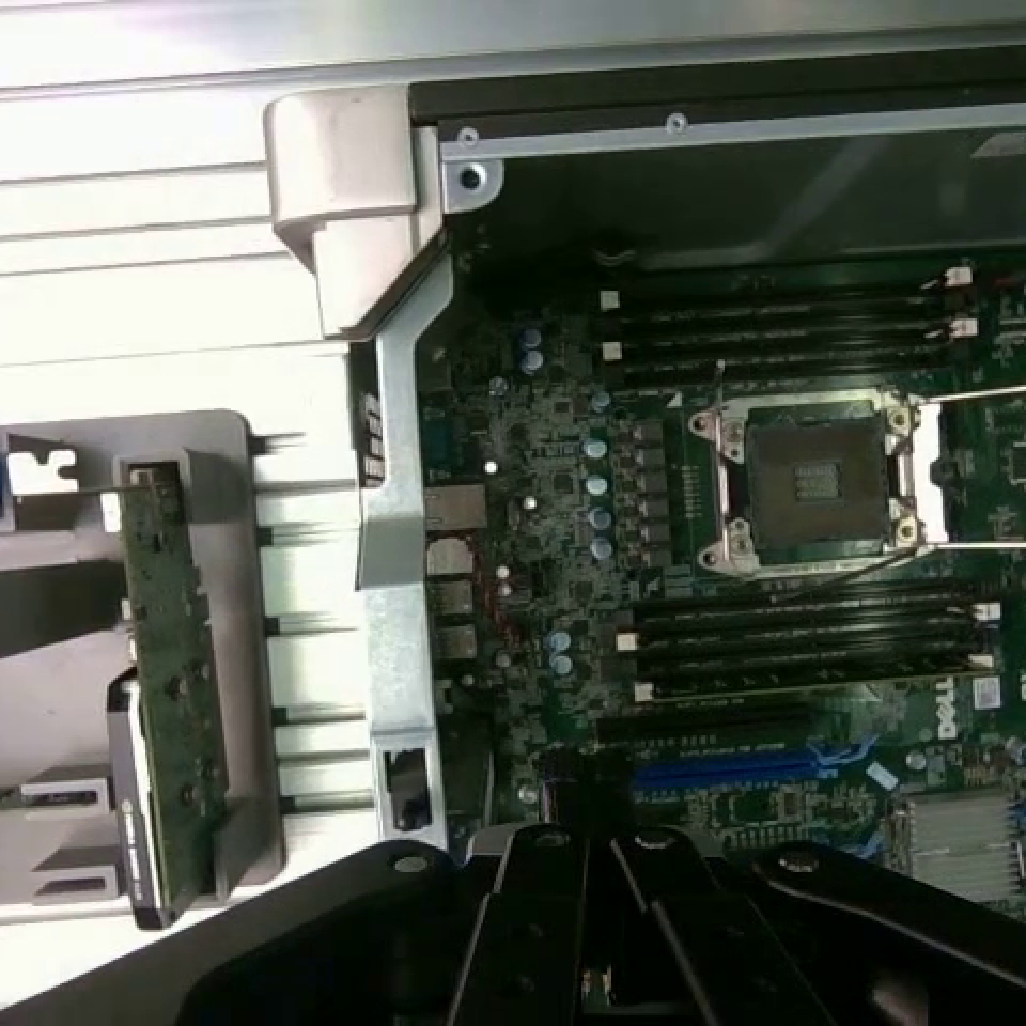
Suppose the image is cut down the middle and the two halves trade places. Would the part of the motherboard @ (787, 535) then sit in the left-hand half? yes
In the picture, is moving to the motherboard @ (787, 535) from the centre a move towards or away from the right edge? towards
